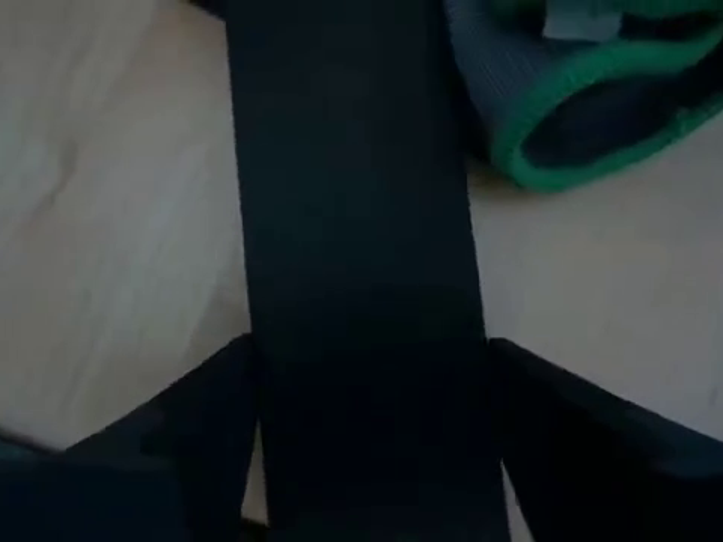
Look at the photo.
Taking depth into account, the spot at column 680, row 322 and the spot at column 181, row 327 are 0.12 m apart.
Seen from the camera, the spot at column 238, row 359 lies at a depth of 0.09 m.
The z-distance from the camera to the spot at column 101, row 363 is 0.11 m.
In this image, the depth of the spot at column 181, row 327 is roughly 0.11 m.
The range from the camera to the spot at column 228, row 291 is 0.12 m.
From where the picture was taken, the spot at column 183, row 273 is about 0.12 m away.
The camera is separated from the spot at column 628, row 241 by 0.13 m.
